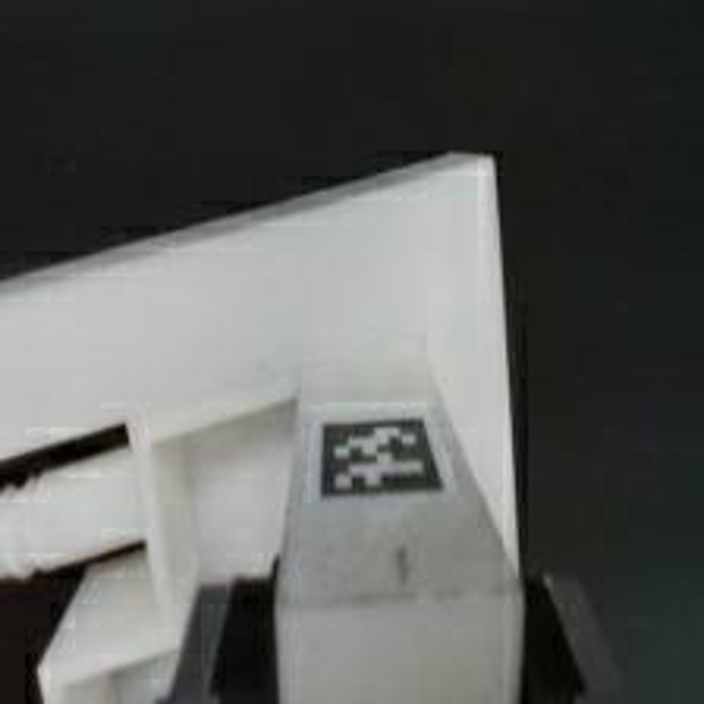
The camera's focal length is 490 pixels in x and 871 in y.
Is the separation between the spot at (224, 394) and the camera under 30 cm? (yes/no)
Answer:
yes
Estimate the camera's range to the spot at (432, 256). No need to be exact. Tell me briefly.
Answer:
The camera depth at the spot at (432, 256) is 12 cm.
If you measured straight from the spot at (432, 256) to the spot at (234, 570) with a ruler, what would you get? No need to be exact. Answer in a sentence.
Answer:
The 3D distance between the spot at (432, 256) and the spot at (234, 570) comes to 8 cm.
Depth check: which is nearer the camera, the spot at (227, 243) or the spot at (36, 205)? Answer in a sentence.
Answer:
In this photo, of the spot at (227, 243) and the spot at (36, 205), the one closer to the camera is the spot at (227, 243).
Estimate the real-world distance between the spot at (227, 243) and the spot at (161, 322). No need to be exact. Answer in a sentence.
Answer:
The spot at (161, 322) lies at a distance from the spot at (227, 243) of about 2 cm.
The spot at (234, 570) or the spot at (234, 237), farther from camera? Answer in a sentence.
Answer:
Between the spot at (234, 570) and the spot at (234, 237), the object deeper in the scene is the spot at (234, 570).
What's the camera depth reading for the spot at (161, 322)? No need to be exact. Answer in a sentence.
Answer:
The spot at (161, 322) appears at a camera distance of 12 cm.
